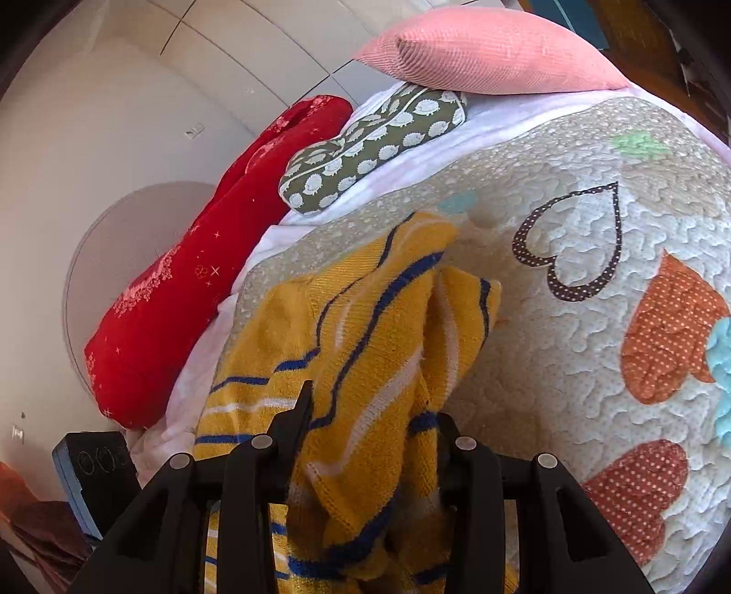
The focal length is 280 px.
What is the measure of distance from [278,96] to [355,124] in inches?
67.48

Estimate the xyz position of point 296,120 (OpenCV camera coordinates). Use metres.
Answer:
(-0.283, -0.855, 1.002)

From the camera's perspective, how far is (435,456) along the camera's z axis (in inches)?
2.93

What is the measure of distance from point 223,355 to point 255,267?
19.5 centimetres

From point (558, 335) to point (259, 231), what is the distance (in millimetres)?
677

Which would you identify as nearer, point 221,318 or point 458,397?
point 458,397

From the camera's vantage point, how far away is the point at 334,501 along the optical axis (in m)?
0.067

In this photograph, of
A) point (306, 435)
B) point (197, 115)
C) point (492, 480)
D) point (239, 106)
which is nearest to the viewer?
point (492, 480)

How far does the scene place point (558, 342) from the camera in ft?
0.528

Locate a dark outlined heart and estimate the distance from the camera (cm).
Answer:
[576,241], 17.8 cm

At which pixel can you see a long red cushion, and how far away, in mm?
[205,283], 611 mm

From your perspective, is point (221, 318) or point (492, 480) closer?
point (492, 480)

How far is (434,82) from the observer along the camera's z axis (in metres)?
0.304

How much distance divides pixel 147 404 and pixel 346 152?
2.565ft

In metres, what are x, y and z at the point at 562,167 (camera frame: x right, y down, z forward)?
(0.214, -0.156, 0.209)

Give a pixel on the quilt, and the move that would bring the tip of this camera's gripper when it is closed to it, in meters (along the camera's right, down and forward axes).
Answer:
[571, 365], offset (0.140, -0.002, 0.018)

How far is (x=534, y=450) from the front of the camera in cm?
13.7

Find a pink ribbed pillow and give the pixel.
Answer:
(488, 50)

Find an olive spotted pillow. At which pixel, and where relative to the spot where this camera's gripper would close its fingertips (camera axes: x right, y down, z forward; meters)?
(369, 146), offset (0.016, -0.340, 0.313)

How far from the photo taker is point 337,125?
2.869 ft

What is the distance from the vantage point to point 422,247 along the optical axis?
5.14 inches

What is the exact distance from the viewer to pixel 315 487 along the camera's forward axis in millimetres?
70
